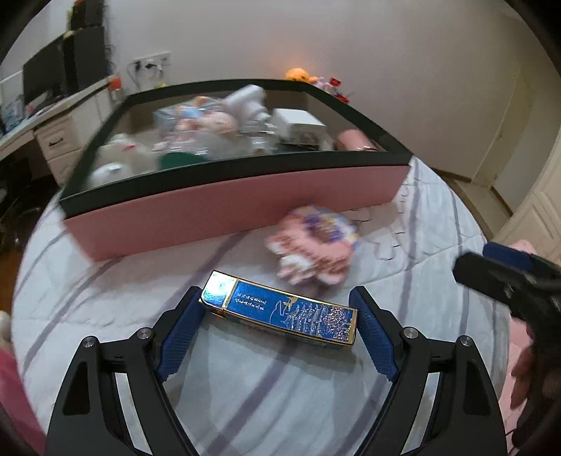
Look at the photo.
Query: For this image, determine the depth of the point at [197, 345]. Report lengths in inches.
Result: I'd estimate 3.9 inches.
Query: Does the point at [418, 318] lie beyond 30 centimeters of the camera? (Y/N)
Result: N
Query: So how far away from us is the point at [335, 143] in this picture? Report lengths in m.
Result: Close to 0.206 meters.
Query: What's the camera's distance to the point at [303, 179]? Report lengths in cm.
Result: The camera is 13.7 centimeters from the point at [303, 179].
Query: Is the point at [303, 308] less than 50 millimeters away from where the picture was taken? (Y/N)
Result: N
